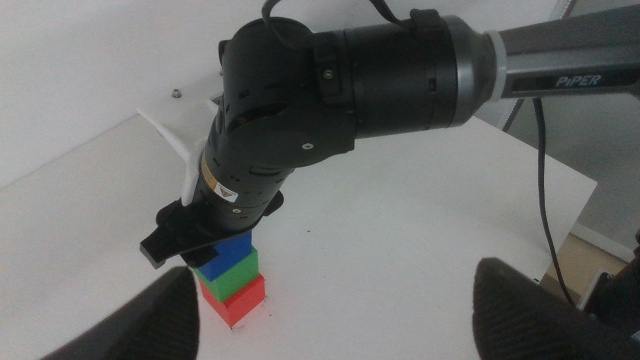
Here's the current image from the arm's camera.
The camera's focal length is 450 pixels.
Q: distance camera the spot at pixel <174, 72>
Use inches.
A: 28.9in
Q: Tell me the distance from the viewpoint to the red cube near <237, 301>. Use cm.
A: 46.9cm
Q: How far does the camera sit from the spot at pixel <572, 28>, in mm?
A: 230mm
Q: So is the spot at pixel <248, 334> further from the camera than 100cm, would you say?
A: nope
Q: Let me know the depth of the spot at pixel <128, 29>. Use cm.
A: 63.0cm
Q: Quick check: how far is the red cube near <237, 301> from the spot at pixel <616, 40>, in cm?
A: 39.1cm
